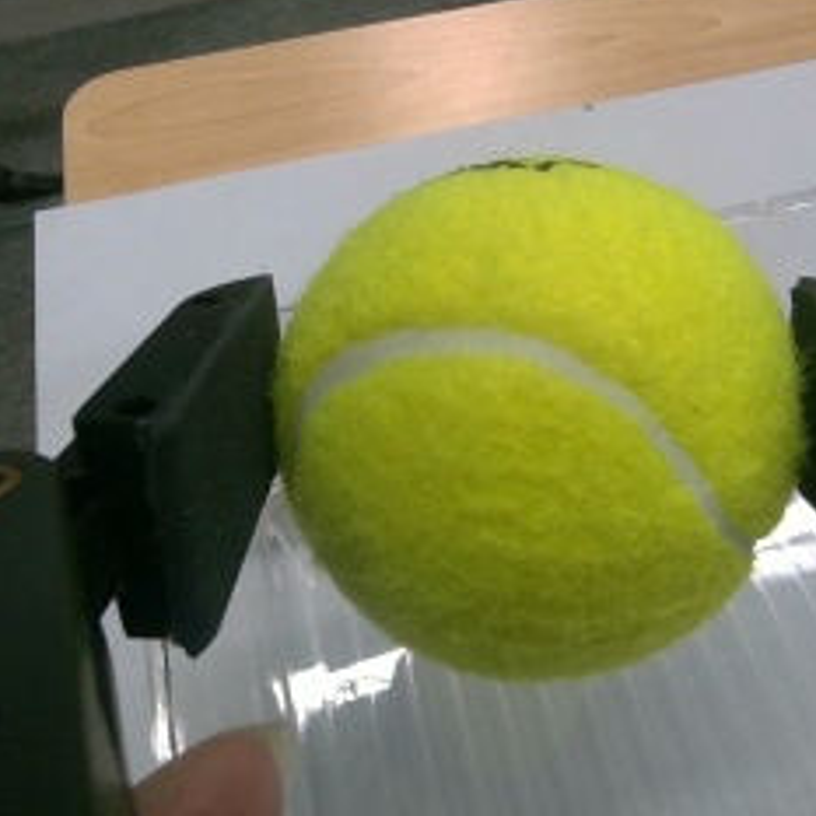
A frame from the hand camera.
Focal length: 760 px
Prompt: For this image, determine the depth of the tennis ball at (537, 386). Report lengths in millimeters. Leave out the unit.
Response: 65

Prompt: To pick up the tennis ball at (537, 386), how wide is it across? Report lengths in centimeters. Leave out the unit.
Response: 5.4

